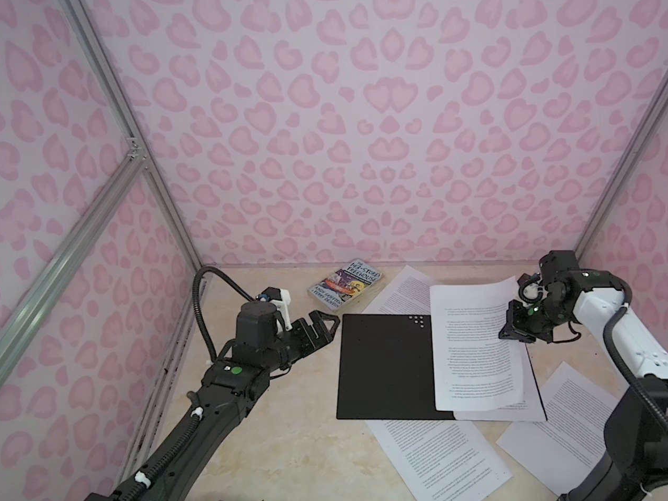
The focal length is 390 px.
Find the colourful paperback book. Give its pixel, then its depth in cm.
(348, 282), 115.9 cm
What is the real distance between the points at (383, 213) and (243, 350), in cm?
65.3
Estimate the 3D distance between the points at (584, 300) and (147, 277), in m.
0.995
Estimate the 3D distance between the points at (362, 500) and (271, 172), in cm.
80.9
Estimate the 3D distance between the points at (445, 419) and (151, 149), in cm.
95.9
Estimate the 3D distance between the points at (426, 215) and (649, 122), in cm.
55.3
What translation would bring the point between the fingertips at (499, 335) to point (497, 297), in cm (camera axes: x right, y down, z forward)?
1.4, -8.6, 5.5
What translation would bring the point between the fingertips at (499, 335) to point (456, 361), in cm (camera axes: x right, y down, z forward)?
-9.5, 5.7, 0.1
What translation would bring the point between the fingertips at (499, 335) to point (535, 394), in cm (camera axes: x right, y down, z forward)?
11.3, 15.0, 7.5
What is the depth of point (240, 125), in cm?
93.5
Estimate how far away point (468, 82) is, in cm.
87.5
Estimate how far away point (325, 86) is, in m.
0.875
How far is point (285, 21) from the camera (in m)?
0.788
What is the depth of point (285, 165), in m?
1.018
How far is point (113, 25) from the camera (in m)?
0.776
